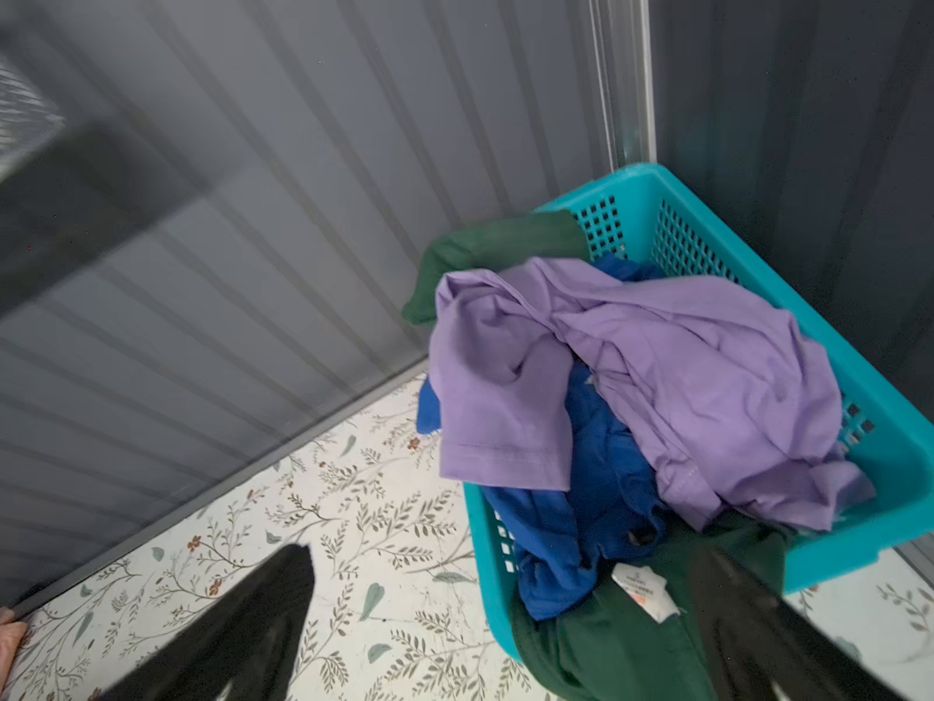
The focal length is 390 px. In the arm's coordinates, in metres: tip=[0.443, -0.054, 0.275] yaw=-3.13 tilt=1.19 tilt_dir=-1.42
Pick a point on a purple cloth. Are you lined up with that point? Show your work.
Purple cloth: at (715, 381)
Going straight down, the gripper lands at: (593, 632)
Offset right in the picture ≈ 0.100 m
Offset up in the picture ≈ 0.129 m
Picture right, in the arm's axes = (cos(yaw), sin(yaw)) = (cos(-3.13), sin(-3.13)) = (-1.000, -0.012)
Picture up, in the arm's axes = (-sin(yaw), cos(yaw)) = (0.012, -1.000)
Move = offset right × picture right + offset up × picture up = 0.100 × (-1.000, -0.012) + 0.129 × (0.012, -1.000) = (-0.098, -0.130) m
Target = tip + move = (0.443, -0.054) + (-0.098, -0.130) = (0.345, -0.184) m
Length of the move = √((-0.098)² + (-0.130)²) = 0.163 m
Lined up (within 0.02 m)? 0.163 ≥ 0.02, so no
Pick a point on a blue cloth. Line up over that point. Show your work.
Blue cloth: at (599, 521)
Going straight down, the gripper lands at: (593, 632)
Offset right in the picture ≈ 0.006 m
Offset up in the picture ≈ 0.061 m
Picture right, in the arm's axes = (cos(yaw), sin(yaw)) = (cos(-3.13), sin(-3.13)) = (-1.000, -0.012)
Picture up, in the arm's axes = (-sin(yaw), cos(yaw)) = (0.012, -1.000)
Move = offset right × picture right + offset up × picture up = 0.006 × (-1.000, -0.012) + 0.061 × (0.012, -1.000) = (-0.005, -0.061) m
Target = tip + move = (0.443, -0.054) + (-0.005, -0.061) = (0.438, -0.115) m
Length of the move = √((-0.005)² + (-0.061)²) = 0.061 m
Lined up before moving (within 0.02 m)? 0.061 ≥ 0.02, so no
